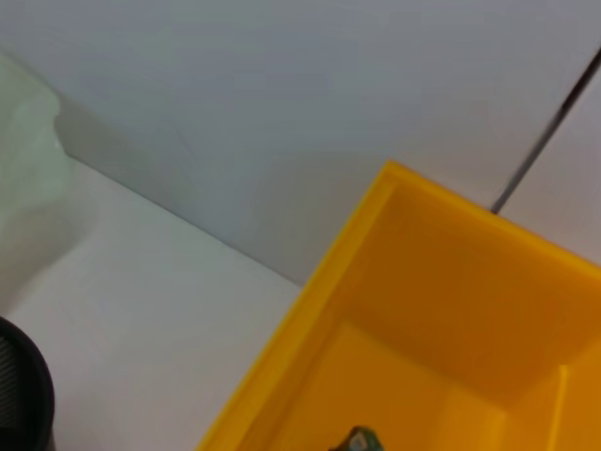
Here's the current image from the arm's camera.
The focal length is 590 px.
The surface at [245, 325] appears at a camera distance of 34.5 centimetres.
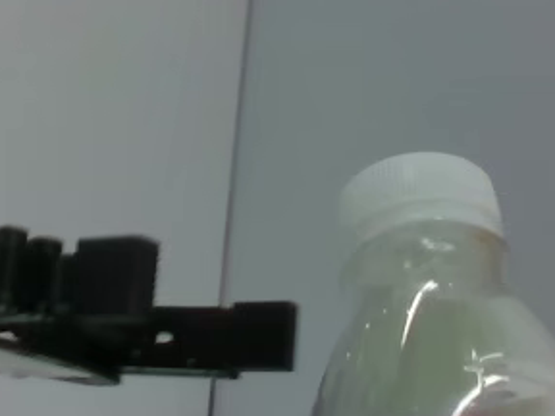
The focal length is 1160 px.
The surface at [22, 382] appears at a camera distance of 88.2 centimetres.
